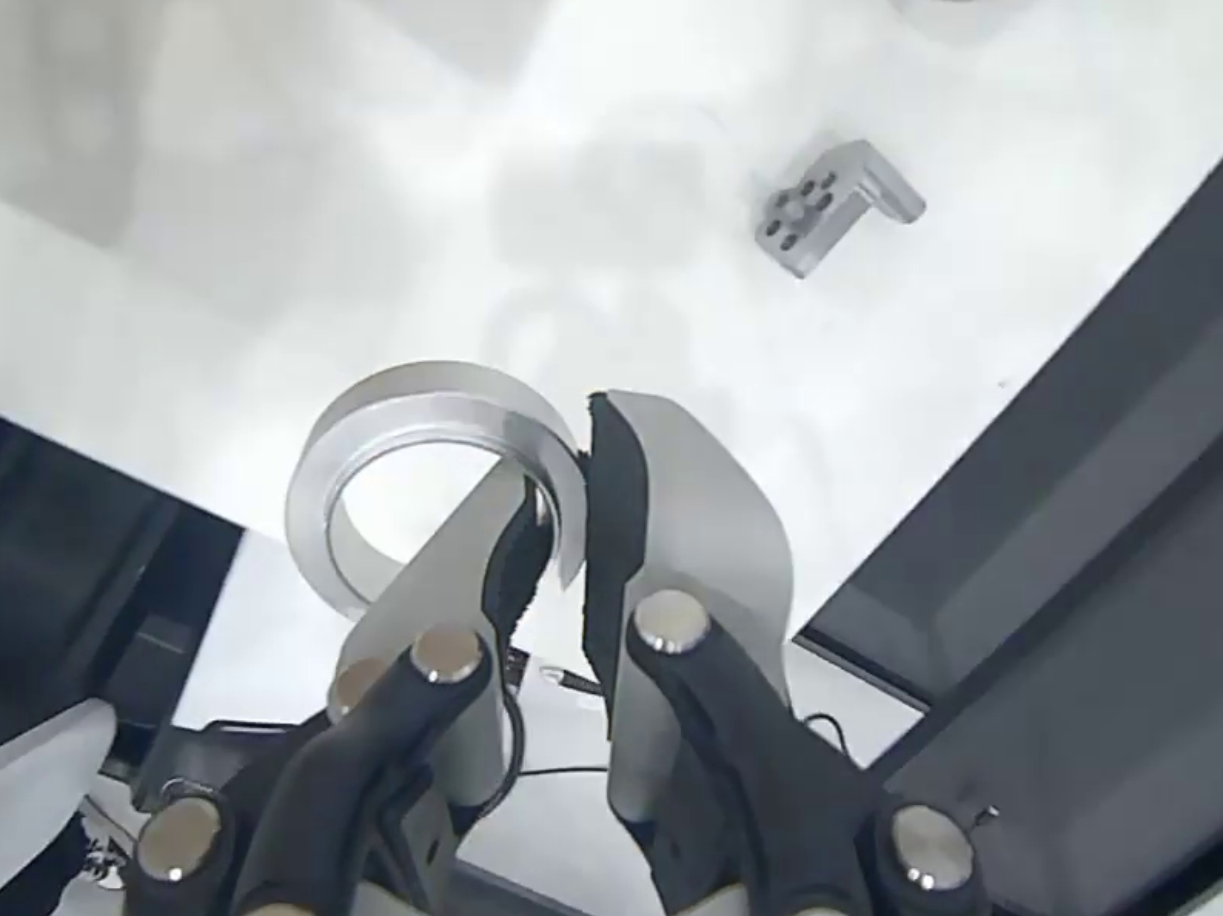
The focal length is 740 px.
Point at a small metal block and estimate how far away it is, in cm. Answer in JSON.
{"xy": [849, 177], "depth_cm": 21.7}
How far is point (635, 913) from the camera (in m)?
1.347
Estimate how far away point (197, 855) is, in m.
0.066
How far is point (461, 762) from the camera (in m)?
0.083
